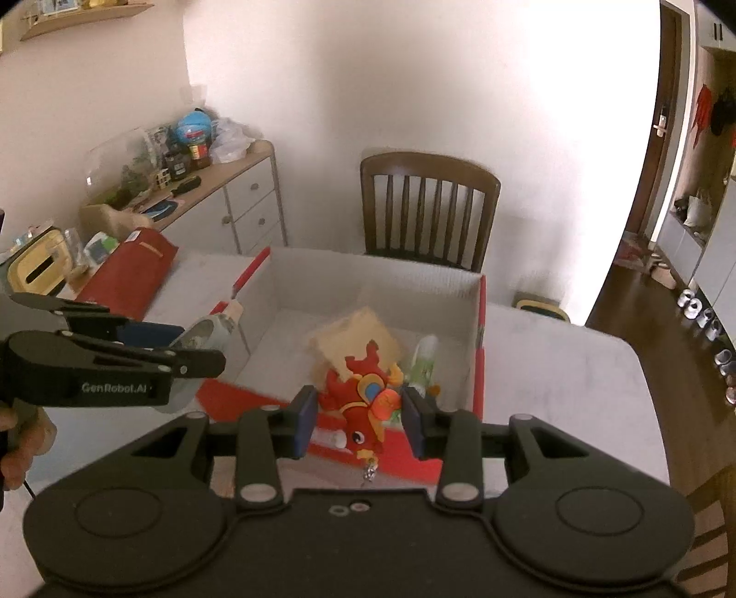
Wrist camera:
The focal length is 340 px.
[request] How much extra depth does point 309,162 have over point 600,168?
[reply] about 30.9 cm
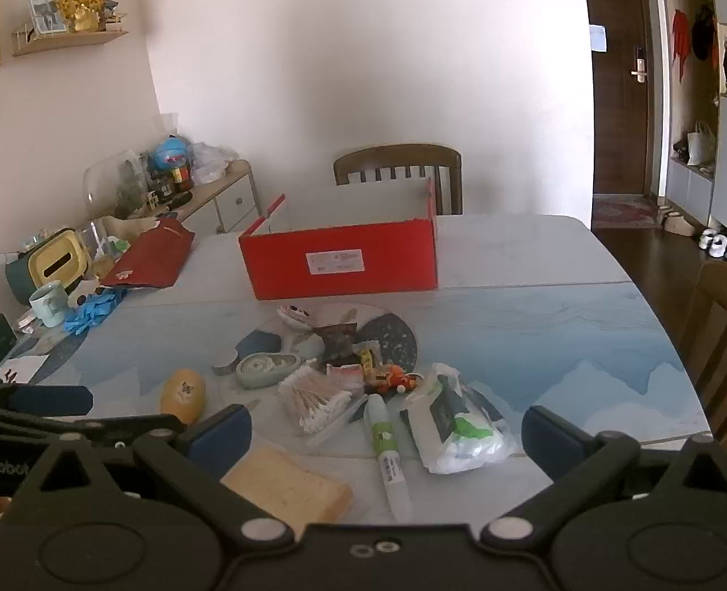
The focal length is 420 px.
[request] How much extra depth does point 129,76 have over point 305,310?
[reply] about 62.9 cm
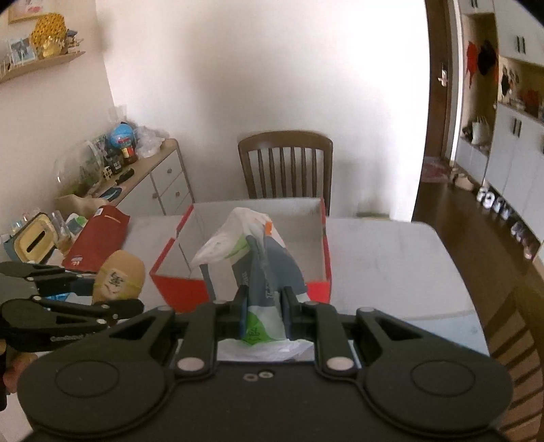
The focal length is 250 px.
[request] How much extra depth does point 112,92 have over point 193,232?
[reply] about 52.4 cm
